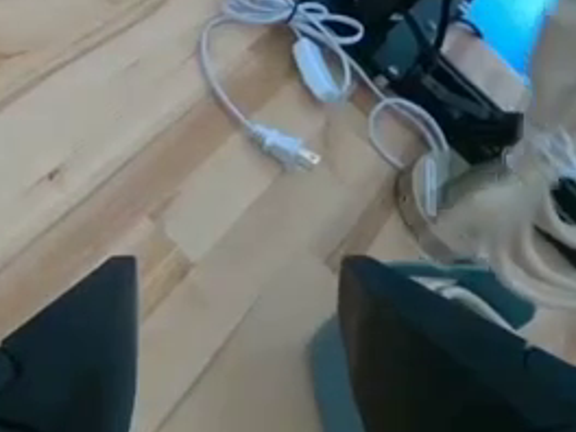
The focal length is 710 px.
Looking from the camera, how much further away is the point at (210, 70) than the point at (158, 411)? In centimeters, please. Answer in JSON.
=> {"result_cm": 15}
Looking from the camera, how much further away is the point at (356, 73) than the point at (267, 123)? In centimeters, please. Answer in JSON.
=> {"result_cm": 8}
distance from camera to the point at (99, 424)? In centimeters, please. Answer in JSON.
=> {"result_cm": 8}
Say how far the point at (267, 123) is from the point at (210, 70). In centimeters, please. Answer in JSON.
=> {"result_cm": 6}
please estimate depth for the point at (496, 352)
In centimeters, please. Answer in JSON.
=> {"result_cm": 8}
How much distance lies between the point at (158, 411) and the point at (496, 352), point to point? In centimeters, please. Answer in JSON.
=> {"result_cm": 34}
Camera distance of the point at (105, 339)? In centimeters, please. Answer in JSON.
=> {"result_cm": 8}
